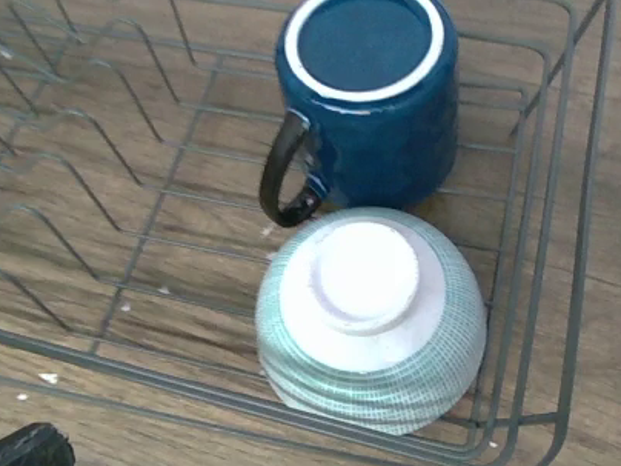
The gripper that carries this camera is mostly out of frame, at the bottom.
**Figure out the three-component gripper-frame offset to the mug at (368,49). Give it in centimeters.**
0.7 cm to the right, 3.8 cm up, 20.4 cm forward

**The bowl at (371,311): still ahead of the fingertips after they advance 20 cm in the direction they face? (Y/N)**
N

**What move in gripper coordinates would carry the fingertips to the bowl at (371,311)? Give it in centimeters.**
0.8 cm to the right, 5.3 cm down, 13.4 cm forward

